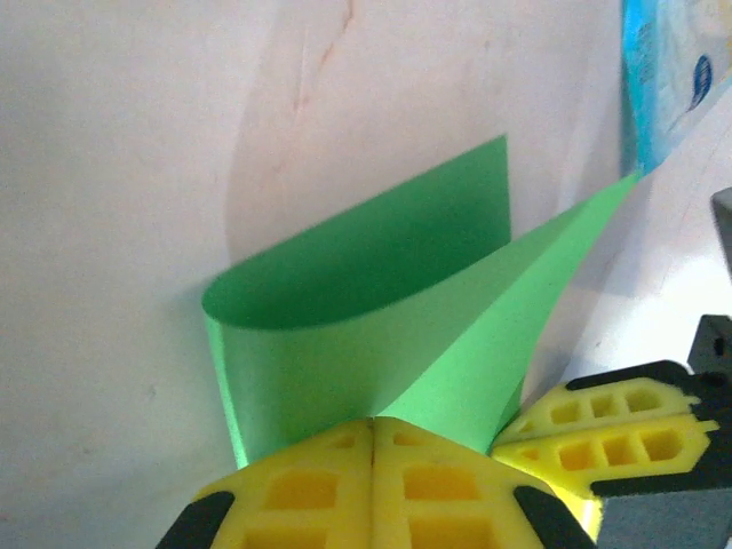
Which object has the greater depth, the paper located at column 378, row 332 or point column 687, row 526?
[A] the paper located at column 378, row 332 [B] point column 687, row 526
B
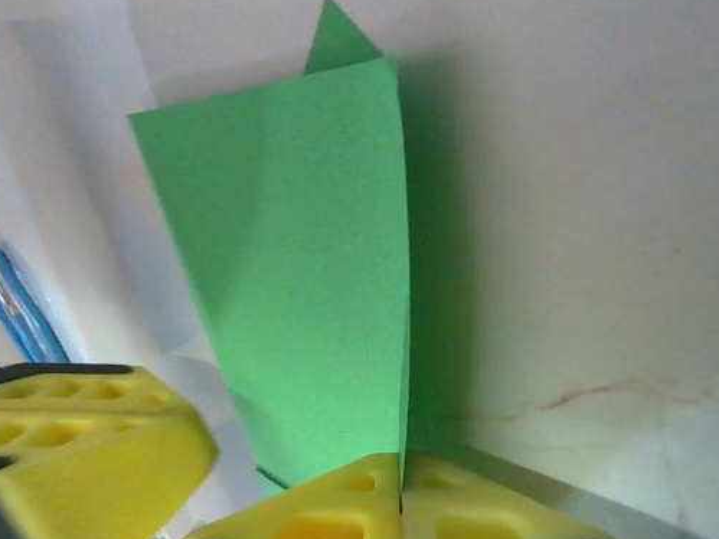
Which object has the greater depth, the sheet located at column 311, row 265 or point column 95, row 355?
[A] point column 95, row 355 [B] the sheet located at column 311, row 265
A
